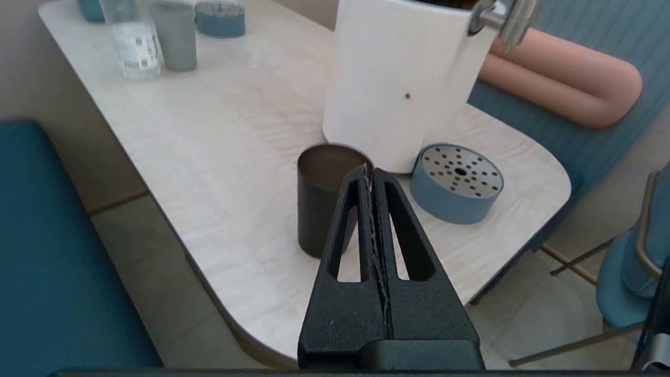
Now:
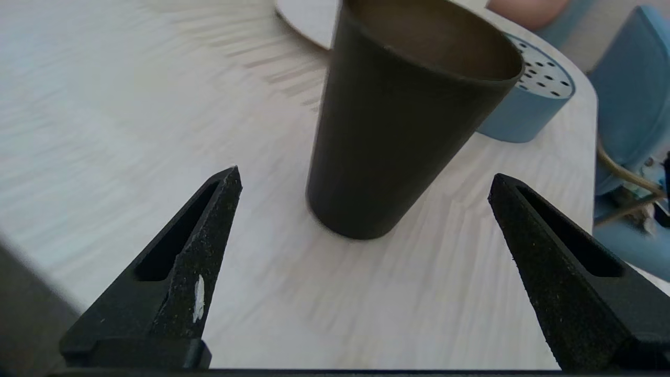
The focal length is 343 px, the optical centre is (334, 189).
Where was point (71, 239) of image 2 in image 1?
[189, 232]
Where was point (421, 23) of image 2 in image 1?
[345, 158]
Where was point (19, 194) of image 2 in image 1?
[176, 212]
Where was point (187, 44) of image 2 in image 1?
[265, 146]
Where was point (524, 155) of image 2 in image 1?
[458, 232]
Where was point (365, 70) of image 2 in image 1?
[297, 180]
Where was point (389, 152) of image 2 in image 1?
[312, 213]
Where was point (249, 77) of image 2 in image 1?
[292, 167]
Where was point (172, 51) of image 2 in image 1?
[256, 149]
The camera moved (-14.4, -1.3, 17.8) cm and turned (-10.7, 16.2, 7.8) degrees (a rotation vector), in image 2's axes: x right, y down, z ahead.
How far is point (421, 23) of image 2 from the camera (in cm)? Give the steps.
In image 1: (345, 158)
Lens distortion: small
With the camera's turn undone = (345, 158) rotated by (10.7, -16.2, -7.8) degrees = (235, 95)
Shift in x = 235 - 421 = -186 px
Pixels from centre = 235 - 334 = -99 px
Depth = (focal length * move right - pixels from centre * move ahead) / shift = (343 * (-14.4) - (-99) * 17.8) / (-186) = (-4939.2 - (-1762.2)) / (-186) = -3177 / (-186) = 17.1 cm
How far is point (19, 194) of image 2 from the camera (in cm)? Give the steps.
In image 1: (176, 212)
Lens distortion: small
With the camera's turn undone = (176, 212) rotated by (10.7, -16.2, -7.8) degrees = (38, 179)
Shift in x = 38 - 19 = 19 px
Pixels from centre = 38 - 334 = -296 px
Depth = (focal length * move right - pixels from centre * move ahead) / shift = (343 * (-14.4) - (-296) * 17.8) / 19 = (-4939.2 - (-5268.8)) / 19 = 329.6 / 19 = 17.3 cm
